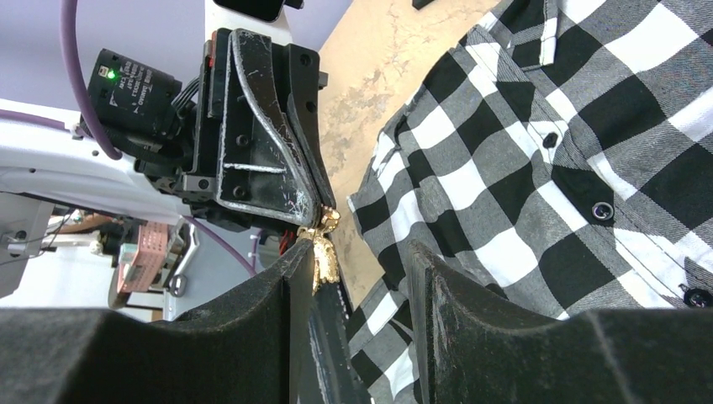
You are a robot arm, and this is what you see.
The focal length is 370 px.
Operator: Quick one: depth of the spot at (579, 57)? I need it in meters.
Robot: around 0.280 metres
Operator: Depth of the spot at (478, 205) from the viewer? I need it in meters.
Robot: around 0.313 metres
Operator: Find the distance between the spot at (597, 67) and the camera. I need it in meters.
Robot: around 0.266 metres
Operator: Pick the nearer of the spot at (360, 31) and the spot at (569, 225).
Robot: the spot at (569, 225)
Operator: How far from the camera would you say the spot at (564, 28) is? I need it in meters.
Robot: around 0.295 metres
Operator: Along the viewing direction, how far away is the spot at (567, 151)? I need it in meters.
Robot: around 0.249 metres
